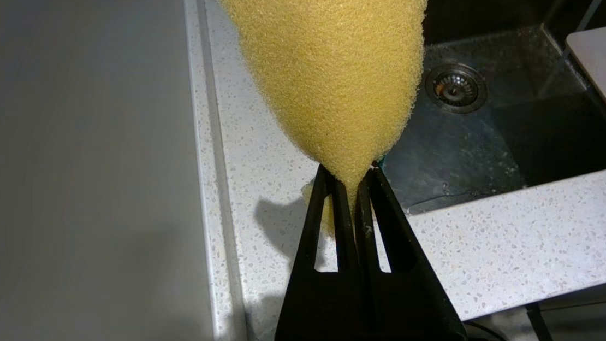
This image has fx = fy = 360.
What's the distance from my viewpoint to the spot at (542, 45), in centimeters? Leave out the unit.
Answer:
70.0
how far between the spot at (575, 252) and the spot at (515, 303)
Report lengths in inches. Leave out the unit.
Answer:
3.1
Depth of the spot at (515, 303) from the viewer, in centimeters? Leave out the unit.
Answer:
30.0
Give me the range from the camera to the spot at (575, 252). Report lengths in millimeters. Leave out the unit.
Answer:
314
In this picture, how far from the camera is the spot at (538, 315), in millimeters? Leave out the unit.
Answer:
1005
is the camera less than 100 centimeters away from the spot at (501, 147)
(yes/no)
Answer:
Yes
